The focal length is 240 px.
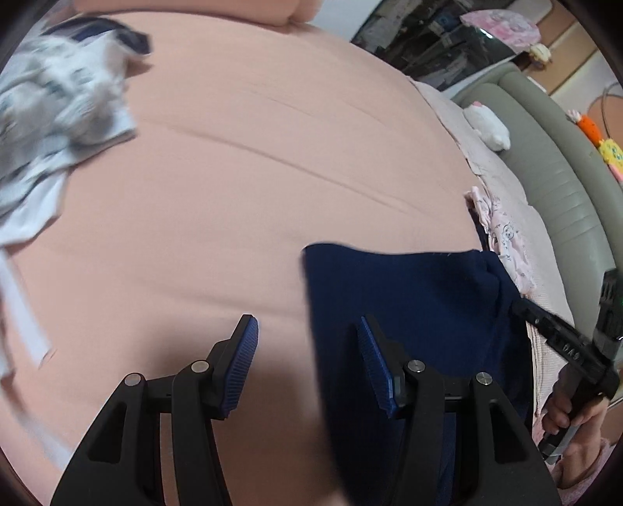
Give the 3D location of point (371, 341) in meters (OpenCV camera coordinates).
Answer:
(0.027, 0.035, 0.094)

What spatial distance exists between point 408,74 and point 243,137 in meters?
1.927

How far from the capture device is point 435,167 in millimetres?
354

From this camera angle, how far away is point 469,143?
1.969 feet

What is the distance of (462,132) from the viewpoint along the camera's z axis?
0.631 meters

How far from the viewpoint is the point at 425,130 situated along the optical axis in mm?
448

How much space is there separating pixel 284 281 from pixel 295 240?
3.0cm

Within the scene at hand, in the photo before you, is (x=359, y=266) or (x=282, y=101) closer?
(x=359, y=266)

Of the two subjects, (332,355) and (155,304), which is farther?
(332,355)

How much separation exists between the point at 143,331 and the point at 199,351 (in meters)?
0.030

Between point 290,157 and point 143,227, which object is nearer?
point 143,227

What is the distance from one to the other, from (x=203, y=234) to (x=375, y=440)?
0.154m

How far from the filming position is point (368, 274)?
0.517 ft

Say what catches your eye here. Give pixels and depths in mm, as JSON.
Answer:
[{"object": "peach bed", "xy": [241, 164], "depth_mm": 164}]

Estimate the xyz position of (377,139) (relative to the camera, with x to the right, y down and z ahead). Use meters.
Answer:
(0.095, -0.160, 0.285)

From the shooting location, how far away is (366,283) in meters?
0.153

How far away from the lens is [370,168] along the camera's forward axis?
0.786 ft

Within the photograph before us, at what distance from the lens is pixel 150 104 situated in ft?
0.490
